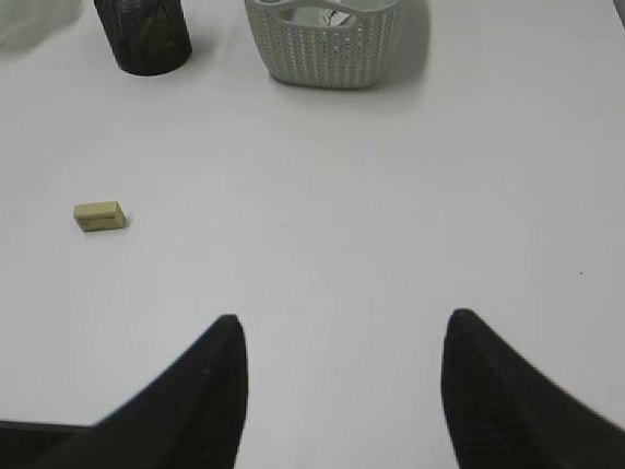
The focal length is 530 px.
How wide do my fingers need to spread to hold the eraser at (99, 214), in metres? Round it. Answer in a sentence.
Side to side, the width of the eraser at (99, 214) is about 0.02 m.
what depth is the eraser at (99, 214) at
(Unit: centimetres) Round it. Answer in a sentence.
From where the picture was taken, the eraser at (99, 214) is about 41 cm away.
